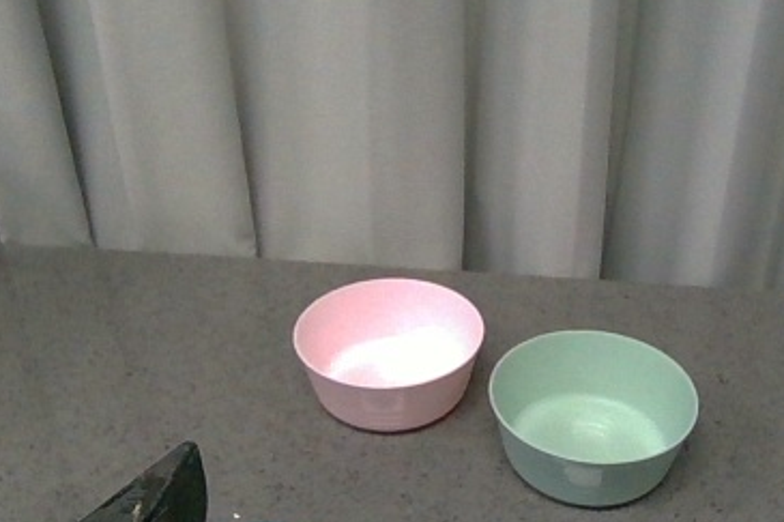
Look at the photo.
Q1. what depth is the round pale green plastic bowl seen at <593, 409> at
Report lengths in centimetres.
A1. 53.5 cm

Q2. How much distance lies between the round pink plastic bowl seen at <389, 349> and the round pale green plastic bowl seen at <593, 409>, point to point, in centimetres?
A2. 14.8 cm

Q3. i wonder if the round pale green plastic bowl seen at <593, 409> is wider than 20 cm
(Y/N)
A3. N

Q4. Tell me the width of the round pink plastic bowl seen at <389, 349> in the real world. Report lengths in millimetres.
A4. 112 mm

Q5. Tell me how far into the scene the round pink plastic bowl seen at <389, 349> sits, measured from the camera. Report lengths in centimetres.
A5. 59.3 cm

